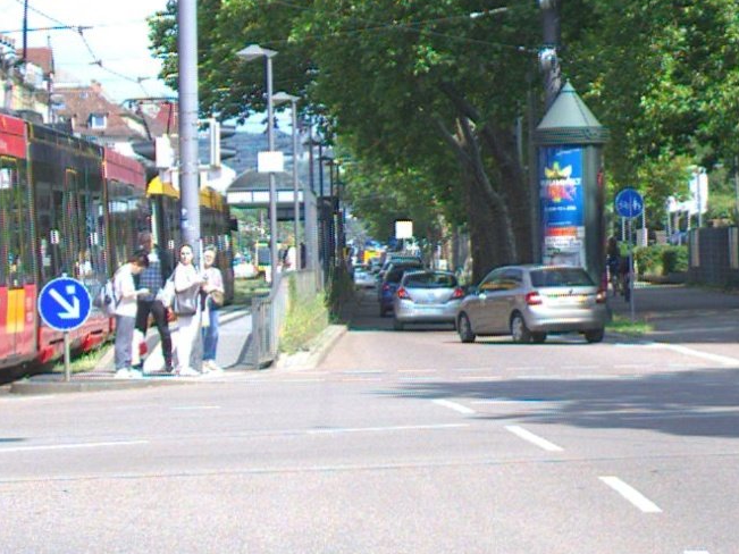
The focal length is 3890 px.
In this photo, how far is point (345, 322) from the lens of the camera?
58.1m

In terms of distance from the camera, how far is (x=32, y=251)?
45506 mm

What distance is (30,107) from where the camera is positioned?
170ft

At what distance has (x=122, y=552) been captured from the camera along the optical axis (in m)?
20.2

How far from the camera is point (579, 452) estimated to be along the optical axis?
2874 centimetres

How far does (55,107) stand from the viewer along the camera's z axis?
174 ft

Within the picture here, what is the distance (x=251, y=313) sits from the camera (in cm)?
5060
